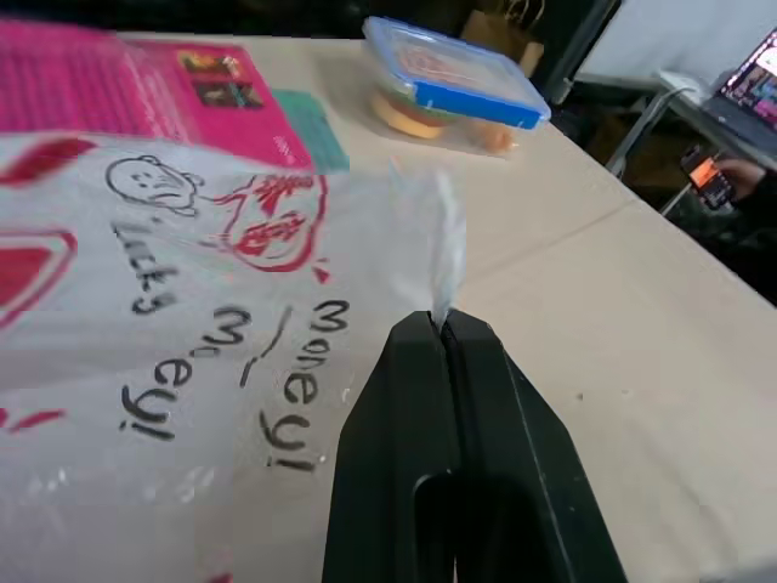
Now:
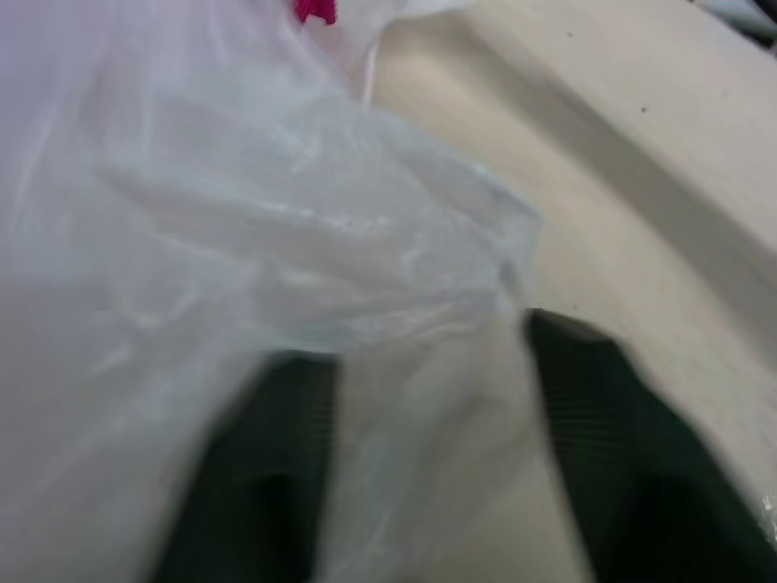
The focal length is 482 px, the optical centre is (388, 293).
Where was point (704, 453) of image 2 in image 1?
on the gripper
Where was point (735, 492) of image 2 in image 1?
on the gripper
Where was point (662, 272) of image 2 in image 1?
out of view
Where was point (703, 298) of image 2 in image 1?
out of view
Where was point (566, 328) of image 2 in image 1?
on the gripper
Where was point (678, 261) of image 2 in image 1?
out of view
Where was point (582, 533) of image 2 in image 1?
on the gripper
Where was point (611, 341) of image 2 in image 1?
on the gripper
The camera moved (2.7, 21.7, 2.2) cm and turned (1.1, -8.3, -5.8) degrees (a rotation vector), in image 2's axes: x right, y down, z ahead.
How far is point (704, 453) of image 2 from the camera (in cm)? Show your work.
Match in image 1: it moves with the camera, so can't triangulate
Depth by eye ≈ 6.3 cm
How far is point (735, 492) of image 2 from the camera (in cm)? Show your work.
Match in image 1: it moves with the camera, so can't triangulate
Depth by eye ≈ 6.2 cm
